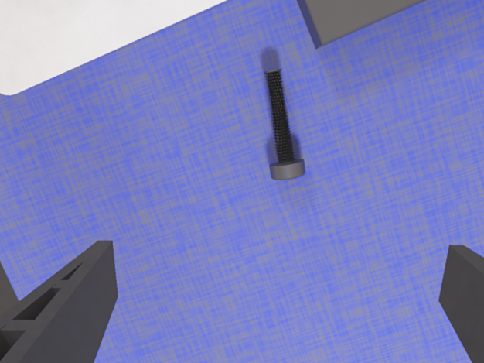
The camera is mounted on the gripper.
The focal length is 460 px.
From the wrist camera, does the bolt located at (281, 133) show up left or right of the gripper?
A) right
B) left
A)
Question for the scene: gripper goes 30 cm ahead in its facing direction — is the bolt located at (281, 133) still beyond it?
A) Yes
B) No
B)
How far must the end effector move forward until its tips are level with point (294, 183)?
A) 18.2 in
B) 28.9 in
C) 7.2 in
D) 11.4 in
C)
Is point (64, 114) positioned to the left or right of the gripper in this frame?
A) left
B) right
A)
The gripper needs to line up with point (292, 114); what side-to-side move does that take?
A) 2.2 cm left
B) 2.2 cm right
B)
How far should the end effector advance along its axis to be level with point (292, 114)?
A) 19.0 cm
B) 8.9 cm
A)
